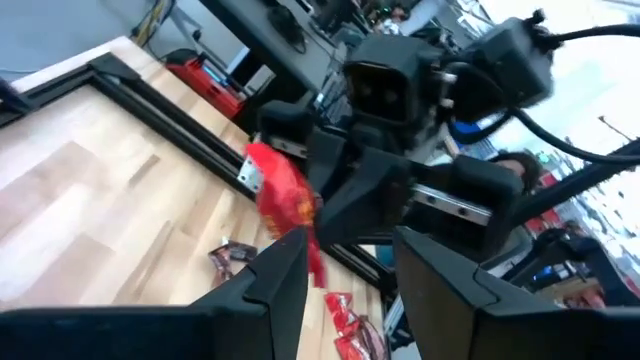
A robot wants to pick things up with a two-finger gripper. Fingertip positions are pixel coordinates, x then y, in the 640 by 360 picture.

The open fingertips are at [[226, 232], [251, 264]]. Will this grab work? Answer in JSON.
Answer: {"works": true}

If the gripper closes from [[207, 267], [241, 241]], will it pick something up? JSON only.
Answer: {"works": true}

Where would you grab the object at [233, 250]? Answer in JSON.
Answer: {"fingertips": [[205, 247], [229, 278]]}

